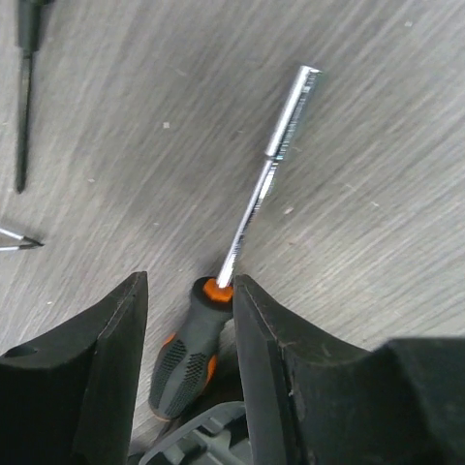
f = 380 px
<question>If the long screwdriver at pixel (186,360) is dragged toward the black screwdriver at pixel (31,26), which side of the long screwdriver at pixel (186,360) trails, right or left?</question>
<answer>right</answer>
<question>Would pushing the long screwdriver at pixel (186,360) to the right, as seen from the camera, move it toward the black screwdriver at pixel (31,26)?</question>
<answer>no</answer>
<question>Trimming the image upward from its lower edge, which of the black screwdriver at pixel (31,26) or the long screwdriver at pixel (186,360) is the last to be trimmed off?</question>
<answer>the black screwdriver</answer>
